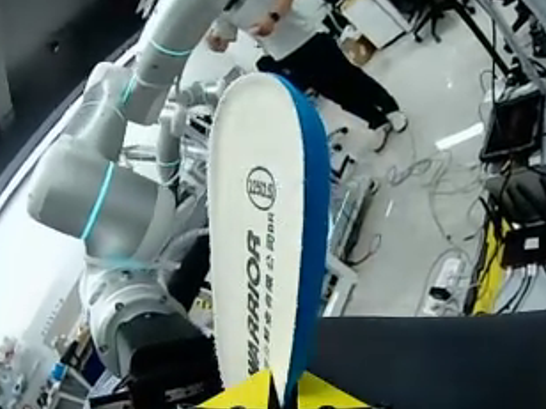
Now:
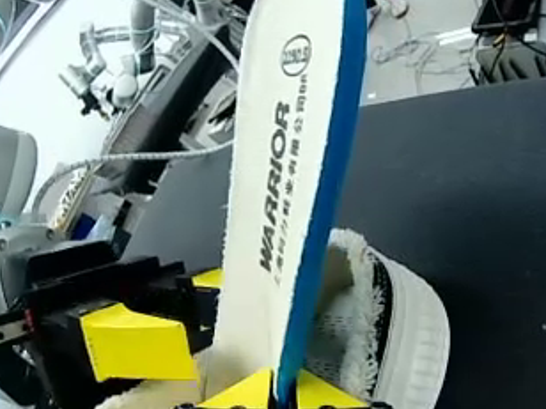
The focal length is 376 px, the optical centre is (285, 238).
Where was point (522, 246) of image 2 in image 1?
out of view
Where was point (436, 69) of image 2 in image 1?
[449, 189]
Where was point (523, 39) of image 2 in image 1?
[528, 164]
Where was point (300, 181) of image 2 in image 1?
moved
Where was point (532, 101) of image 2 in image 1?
[515, 344]
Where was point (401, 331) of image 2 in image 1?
out of view
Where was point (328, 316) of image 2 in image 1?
out of view
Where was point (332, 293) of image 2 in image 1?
out of view
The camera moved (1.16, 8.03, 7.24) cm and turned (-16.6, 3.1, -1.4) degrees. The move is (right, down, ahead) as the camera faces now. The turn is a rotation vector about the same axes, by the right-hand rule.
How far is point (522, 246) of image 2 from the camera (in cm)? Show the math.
Match in image 1: out of view, so can't triangulate
Estimated depth: about 13.3 cm
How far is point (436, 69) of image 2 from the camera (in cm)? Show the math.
Match in image 1: (449, 189)
Lens distortion: too large to triangulate
Estimated depth: about 143.5 cm
